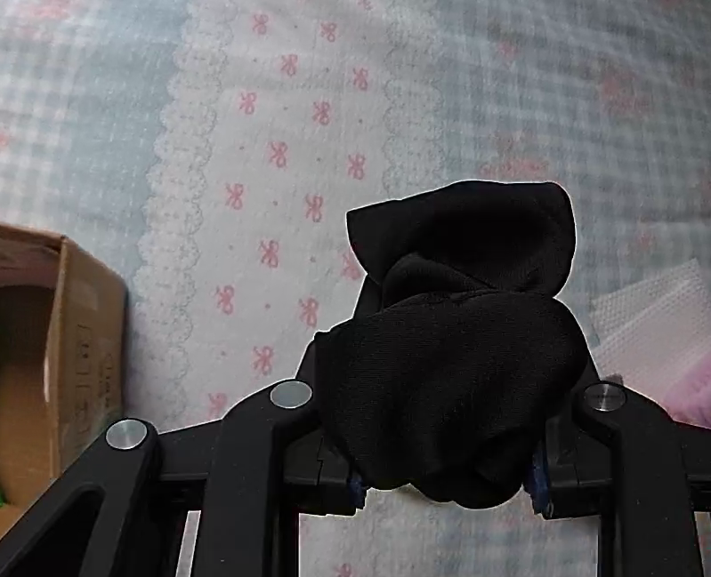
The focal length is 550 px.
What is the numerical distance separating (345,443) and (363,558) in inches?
9.50

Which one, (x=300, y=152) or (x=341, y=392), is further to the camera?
(x=300, y=152)

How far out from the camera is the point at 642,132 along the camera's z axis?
0.351 meters

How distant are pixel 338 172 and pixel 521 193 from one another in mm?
236

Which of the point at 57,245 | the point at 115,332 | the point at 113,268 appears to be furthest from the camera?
the point at 113,268

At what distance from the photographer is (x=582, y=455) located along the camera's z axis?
76mm

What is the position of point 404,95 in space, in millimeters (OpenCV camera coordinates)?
(30, -124, 337)

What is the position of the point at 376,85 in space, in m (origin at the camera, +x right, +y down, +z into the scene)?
(0.012, -0.129, 0.335)

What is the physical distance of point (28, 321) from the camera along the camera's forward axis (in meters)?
0.282

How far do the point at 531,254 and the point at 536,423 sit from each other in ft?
0.110

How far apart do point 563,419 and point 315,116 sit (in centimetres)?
28.2

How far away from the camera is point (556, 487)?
0.236ft

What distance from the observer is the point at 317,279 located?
0.314m

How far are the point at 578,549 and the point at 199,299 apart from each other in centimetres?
26.9

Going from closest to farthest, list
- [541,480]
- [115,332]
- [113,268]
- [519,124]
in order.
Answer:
[541,480], [115,332], [113,268], [519,124]

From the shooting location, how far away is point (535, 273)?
98 mm

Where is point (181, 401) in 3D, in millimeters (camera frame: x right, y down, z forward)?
(-98, 67, 295)

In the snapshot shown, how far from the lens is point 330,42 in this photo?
33.5cm

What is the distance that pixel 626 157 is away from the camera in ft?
1.135

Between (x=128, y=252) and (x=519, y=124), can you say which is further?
(x=519, y=124)

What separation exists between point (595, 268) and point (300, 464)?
29.8cm

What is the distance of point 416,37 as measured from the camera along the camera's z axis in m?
0.341

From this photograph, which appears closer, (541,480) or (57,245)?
(541,480)
